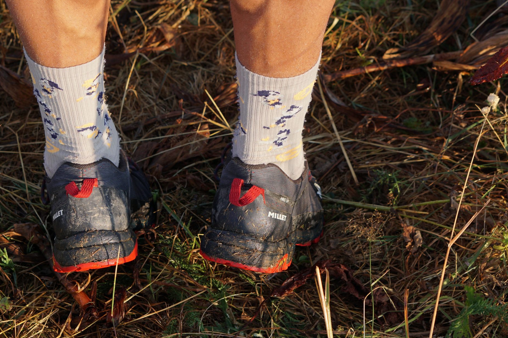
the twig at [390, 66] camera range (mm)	785
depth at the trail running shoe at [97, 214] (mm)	613
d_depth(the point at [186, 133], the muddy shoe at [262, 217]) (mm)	140
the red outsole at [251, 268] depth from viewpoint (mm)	601
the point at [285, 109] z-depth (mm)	567
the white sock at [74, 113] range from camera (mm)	583
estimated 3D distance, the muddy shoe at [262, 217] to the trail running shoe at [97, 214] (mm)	151
